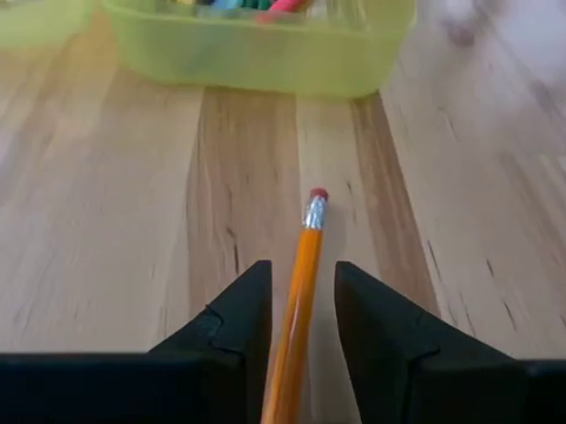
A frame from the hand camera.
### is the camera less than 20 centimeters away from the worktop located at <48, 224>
Yes

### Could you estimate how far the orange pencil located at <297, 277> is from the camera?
12.2 centimeters

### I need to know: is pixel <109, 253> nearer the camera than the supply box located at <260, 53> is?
Yes

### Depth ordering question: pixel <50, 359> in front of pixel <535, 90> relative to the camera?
Yes

